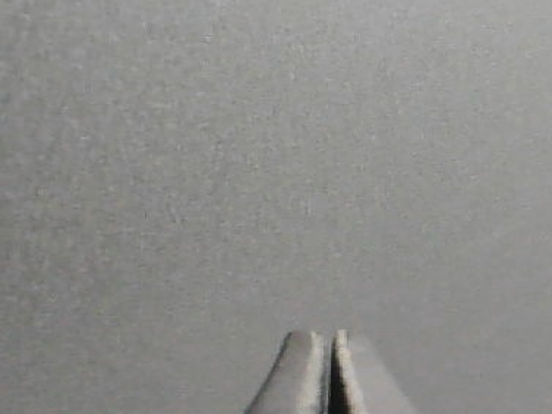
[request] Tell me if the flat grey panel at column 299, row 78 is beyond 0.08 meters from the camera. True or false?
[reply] true
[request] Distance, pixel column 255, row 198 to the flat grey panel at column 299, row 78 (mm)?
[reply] 37 millimeters
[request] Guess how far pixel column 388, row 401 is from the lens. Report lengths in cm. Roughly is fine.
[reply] 9 centimeters
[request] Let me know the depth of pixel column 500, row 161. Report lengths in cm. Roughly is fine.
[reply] 25 centimeters
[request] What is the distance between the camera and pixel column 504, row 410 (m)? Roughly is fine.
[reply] 0.26 meters
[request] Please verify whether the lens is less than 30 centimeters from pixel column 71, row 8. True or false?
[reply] true
